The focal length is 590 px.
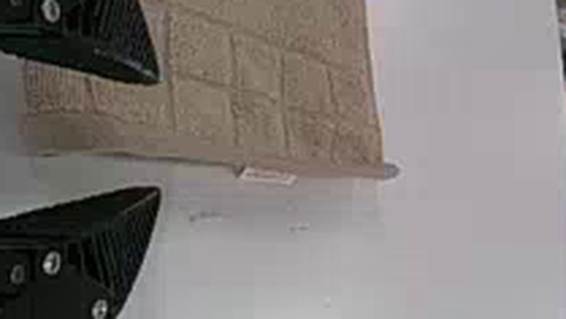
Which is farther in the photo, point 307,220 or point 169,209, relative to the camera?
point 307,220

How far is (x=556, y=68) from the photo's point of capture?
45.3 cm

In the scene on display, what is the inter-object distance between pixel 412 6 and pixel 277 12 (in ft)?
0.366

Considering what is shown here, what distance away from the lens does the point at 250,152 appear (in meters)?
0.264

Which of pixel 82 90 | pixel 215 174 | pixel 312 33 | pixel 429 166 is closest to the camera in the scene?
pixel 82 90

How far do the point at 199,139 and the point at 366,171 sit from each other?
0.087 meters

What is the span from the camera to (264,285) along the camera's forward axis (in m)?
0.266

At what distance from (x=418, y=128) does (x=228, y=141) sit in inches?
5.29

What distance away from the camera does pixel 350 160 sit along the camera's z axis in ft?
0.974

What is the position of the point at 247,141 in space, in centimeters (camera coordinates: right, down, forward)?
(-1.5, -0.8, 26.7)

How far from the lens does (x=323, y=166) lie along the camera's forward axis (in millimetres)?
277

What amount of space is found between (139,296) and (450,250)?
0.189 metres

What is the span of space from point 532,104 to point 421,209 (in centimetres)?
15.7

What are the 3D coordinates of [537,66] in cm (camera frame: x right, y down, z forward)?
(19.9, -7.3, 43.7)

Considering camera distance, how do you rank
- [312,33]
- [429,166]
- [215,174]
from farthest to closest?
1. [429,166]
2. [312,33]
3. [215,174]

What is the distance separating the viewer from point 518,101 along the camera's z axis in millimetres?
413

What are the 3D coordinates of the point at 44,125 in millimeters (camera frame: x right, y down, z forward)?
(-84, -12, 222)

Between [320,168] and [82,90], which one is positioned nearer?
[82,90]

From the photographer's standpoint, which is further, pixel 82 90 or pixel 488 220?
pixel 488 220

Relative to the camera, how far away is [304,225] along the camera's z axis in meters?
0.285

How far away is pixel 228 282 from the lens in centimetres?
25.7

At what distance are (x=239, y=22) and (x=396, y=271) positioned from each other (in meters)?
0.154

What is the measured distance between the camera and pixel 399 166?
0.328 metres
